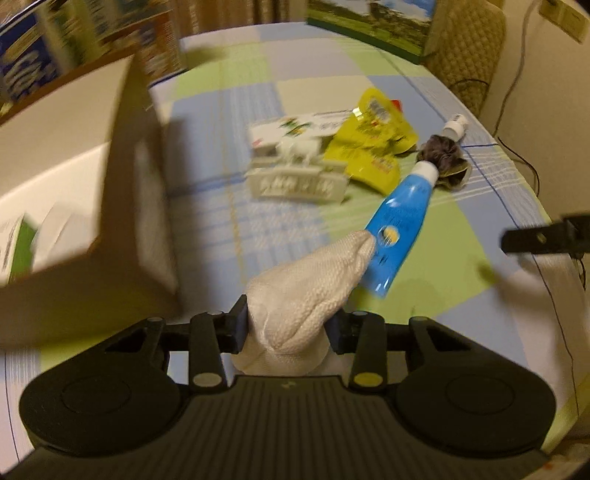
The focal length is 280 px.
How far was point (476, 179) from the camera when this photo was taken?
27.0 cm

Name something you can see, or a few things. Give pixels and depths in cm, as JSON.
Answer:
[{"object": "white clip", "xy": [295, 181], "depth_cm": 22.6}, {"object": "blue tube", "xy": [400, 222], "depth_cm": 22.5}, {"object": "dark scrunchie", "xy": [444, 159], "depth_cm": 23.9}, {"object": "open cardboard box", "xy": [121, 207], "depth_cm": 12.4}, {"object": "white knitted sock", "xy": [310, 292], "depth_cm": 11.5}, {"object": "checked tabletop", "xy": [443, 229], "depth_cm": 23.4}]

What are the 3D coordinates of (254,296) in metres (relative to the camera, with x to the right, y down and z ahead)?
(-0.016, 0.030, 0.129)

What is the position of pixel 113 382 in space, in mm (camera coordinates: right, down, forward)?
(-43, 37, 50)

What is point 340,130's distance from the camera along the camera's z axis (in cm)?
25.2

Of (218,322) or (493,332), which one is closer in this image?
(218,322)

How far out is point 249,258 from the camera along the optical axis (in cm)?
21.9

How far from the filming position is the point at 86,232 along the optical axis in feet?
0.725

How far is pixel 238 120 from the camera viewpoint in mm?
304

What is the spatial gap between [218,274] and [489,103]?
988mm

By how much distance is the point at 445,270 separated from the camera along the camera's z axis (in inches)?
8.37

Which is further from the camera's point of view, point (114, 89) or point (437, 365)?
point (114, 89)

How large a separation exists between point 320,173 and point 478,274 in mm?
174

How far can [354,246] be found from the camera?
134 millimetres

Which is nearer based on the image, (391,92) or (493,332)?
(493,332)

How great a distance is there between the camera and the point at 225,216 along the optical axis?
23.8 cm

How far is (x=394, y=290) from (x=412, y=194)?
0.291 ft

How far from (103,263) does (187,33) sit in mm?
1515
